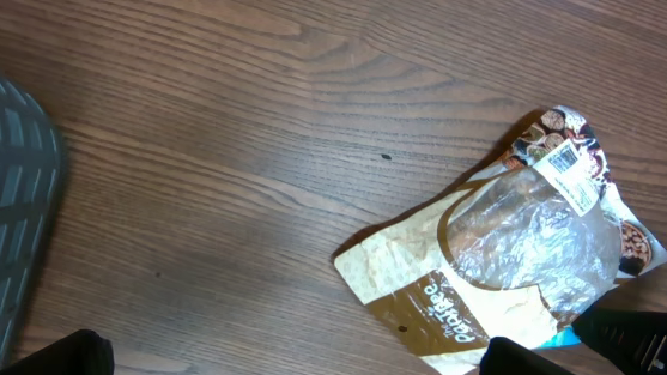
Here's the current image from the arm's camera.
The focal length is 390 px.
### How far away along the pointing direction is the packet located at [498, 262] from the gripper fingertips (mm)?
167 millimeters

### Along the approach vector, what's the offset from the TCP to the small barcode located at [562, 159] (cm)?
20.6 centimeters

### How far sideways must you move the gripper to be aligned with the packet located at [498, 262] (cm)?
right by 14.8 centimeters

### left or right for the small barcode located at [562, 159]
right

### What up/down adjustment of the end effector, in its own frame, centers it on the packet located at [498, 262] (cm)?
down by 8.1 centimeters

